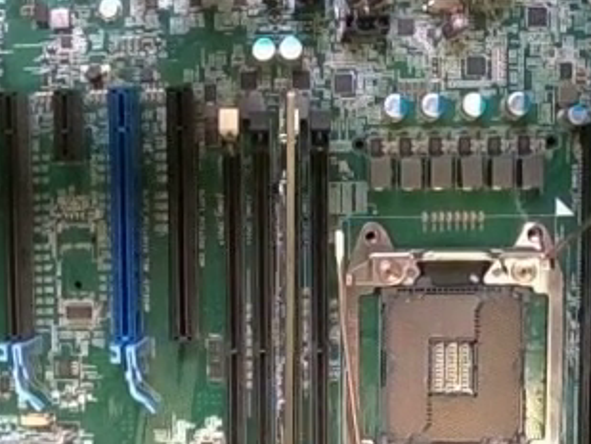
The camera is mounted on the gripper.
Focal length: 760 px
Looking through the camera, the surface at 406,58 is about 0.274 metres away.
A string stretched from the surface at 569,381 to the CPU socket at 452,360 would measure 0.042 metres.
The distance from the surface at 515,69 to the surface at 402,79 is 0.039 metres.
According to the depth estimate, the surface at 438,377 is 0.273 metres from the camera.
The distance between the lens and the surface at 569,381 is 0.275 metres.
